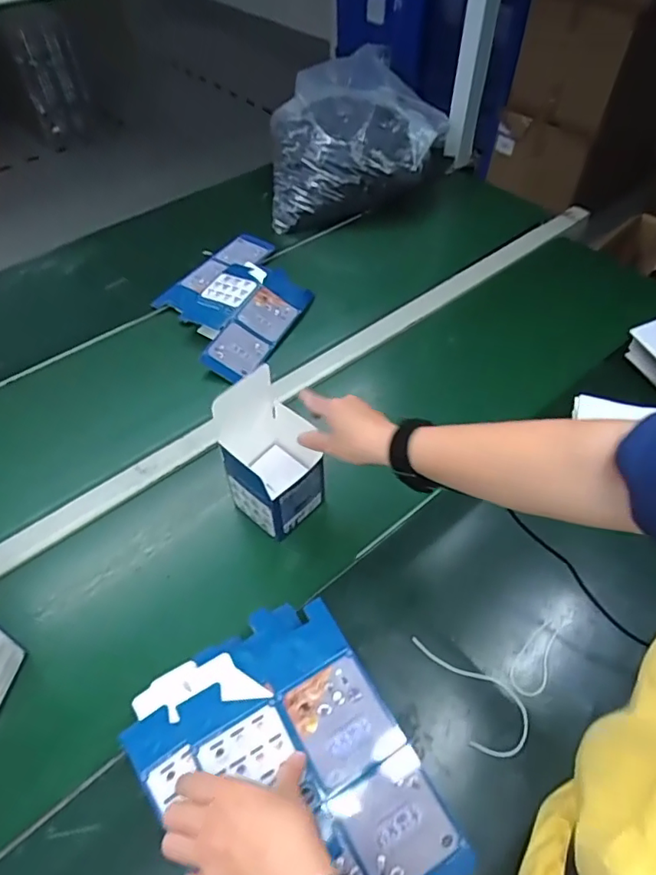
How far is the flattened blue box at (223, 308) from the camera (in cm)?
88.3
